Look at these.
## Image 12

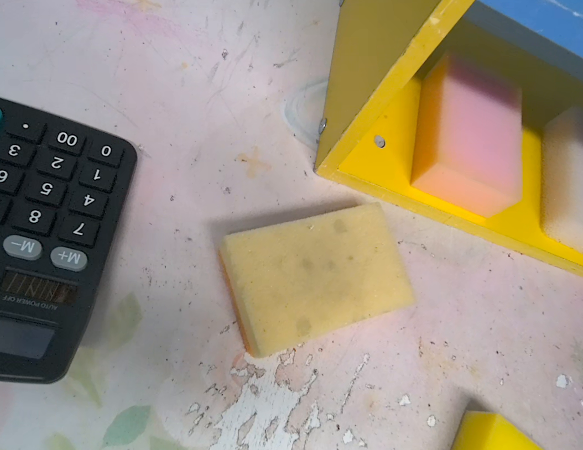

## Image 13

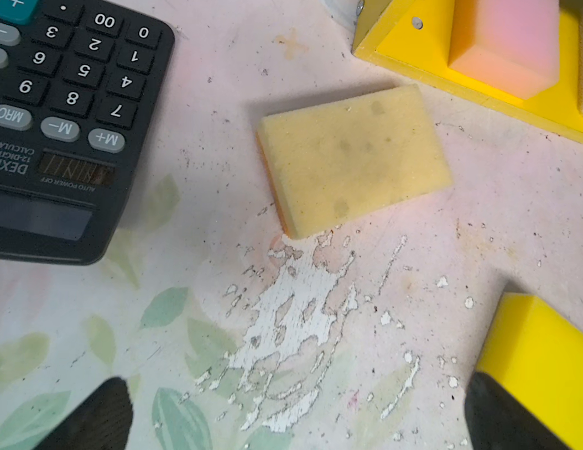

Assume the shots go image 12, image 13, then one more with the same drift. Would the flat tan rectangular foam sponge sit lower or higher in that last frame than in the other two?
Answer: higher
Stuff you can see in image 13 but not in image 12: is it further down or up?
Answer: down
